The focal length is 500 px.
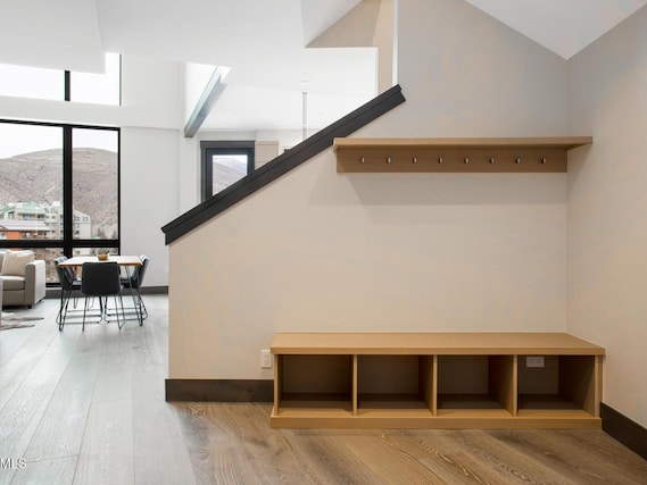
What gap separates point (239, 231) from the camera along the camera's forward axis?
10.7 feet

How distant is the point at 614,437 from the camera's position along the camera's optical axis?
2.83m

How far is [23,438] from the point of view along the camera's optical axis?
105 inches

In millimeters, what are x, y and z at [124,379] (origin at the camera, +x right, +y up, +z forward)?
(-1503, -1038, 3755)

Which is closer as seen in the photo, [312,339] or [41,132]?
[312,339]

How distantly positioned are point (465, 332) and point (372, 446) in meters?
1.07

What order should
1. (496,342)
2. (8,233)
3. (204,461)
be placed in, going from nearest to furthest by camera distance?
(204,461)
(496,342)
(8,233)

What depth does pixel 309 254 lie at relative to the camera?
10.8 ft

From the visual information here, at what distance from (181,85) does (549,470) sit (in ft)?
27.4

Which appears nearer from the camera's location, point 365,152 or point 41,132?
point 365,152

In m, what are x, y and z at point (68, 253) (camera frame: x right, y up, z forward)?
(-4.36, -0.19, 8.49)

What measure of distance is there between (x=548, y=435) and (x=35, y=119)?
8.57m

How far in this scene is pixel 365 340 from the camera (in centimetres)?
309

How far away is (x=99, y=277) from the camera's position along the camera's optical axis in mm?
5725

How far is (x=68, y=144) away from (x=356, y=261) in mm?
7146

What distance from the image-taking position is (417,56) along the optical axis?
335 centimetres

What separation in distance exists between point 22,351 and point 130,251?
4199mm

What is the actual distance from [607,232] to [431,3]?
1.83 meters

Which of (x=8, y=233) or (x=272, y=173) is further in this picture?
(x=8, y=233)

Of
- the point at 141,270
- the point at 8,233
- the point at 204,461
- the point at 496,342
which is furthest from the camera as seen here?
the point at 8,233

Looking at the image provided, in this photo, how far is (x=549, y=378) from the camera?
337 cm

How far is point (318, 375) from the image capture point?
10.8 ft

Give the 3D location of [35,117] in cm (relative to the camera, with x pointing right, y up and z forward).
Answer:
(-469, 204, 806)
